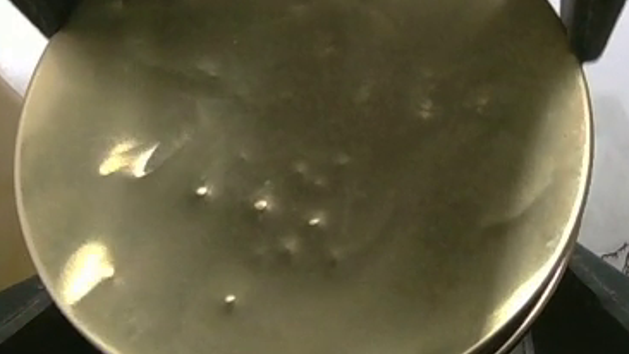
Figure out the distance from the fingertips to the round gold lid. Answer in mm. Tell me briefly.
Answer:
I estimate 60 mm.
